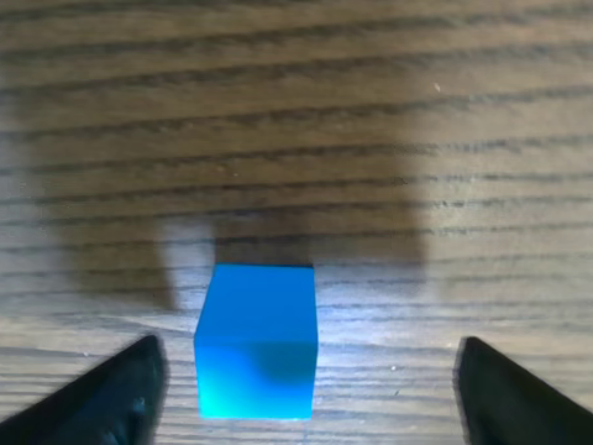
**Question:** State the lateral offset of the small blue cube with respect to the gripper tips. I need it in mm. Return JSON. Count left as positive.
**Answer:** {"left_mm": 12}

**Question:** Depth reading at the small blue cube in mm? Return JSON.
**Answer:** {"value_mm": 85}

